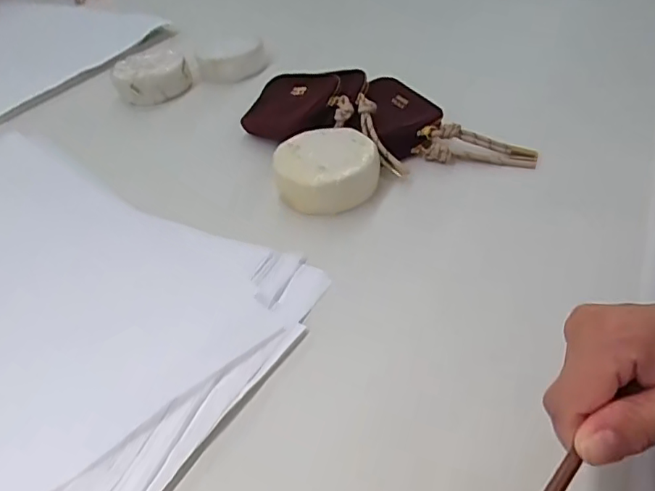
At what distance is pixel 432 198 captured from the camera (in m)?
0.549

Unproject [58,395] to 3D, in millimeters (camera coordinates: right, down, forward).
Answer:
(-267, 149, 544)

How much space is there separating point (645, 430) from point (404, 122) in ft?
1.252

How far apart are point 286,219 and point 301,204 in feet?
0.130

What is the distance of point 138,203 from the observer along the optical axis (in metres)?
0.672

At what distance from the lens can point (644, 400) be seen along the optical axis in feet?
0.757

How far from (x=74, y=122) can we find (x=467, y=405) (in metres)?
0.592

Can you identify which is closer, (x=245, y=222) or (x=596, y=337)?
(x=596, y=337)

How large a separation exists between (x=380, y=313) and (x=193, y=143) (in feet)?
0.979

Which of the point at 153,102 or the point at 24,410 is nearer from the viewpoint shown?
the point at 24,410

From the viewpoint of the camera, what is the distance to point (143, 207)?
66.7cm

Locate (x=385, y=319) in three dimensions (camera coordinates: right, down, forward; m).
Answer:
(0.064, 0.081, 0.599)

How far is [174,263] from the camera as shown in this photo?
0.521 meters

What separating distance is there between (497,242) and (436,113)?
0.155 meters

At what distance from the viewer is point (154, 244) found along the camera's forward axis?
20.74 inches

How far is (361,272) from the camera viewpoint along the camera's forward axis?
57.4cm

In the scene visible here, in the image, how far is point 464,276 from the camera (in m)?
0.594

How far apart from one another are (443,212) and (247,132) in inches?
9.23

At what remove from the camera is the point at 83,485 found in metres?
0.308

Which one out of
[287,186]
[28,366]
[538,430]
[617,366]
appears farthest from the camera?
[538,430]

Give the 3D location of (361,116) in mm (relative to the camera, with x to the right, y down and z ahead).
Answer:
(33, -128, 542)

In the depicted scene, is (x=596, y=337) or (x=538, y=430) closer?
(x=596, y=337)

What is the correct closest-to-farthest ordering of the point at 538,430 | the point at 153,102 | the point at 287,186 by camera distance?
the point at 287,186 → the point at 538,430 → the point at 153,102
